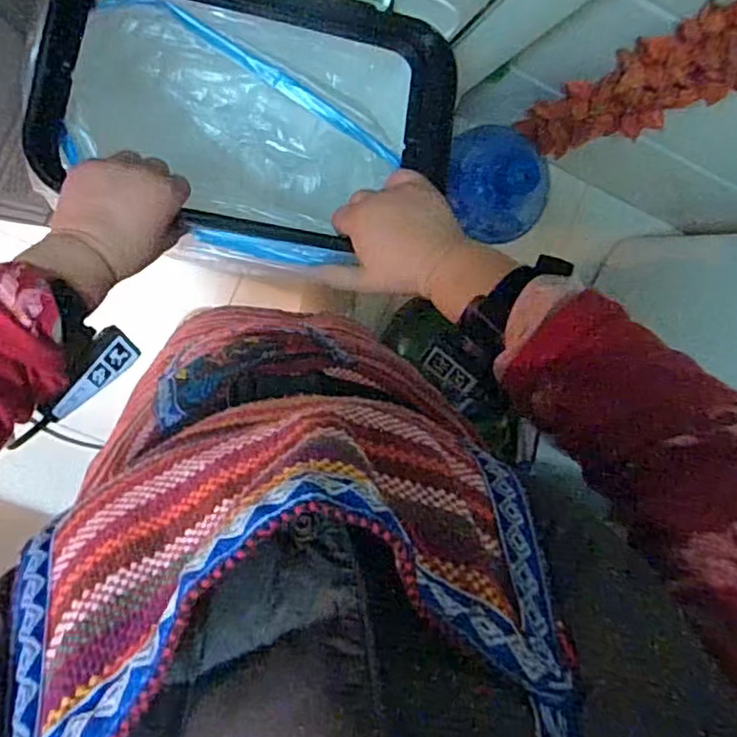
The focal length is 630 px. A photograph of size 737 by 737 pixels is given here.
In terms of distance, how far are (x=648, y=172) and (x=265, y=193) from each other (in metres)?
0.931

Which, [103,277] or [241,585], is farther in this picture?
[103,277]

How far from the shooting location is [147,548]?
0.735ft

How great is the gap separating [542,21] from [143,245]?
577 millimetres

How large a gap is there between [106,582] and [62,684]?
3.0cm

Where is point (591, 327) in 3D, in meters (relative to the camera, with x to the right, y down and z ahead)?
(0.125, -0.027, 0.373)

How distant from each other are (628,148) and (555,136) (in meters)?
0.325

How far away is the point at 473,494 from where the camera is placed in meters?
0.265

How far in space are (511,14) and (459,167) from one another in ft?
1.114

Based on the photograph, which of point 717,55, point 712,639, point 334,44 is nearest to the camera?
point 712,639

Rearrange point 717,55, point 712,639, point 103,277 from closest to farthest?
point 712,639, point 103,277, point 717,55

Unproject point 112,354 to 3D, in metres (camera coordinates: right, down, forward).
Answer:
(-0.168, -0.012, 0.401)

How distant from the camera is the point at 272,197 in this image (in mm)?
710

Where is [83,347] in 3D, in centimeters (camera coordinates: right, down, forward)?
(-18.5, -1.6, 39.6)

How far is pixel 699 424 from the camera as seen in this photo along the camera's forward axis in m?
0.330

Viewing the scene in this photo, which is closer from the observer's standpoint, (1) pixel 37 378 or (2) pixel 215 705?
(2) pixel 215 705

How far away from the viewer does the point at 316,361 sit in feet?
1.329

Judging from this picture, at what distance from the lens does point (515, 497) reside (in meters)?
0.272

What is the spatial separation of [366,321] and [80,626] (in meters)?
1.052

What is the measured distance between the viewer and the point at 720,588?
262 mm

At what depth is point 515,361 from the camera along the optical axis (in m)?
0.391

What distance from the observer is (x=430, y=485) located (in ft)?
0.807

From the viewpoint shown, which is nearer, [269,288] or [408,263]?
[408,263]
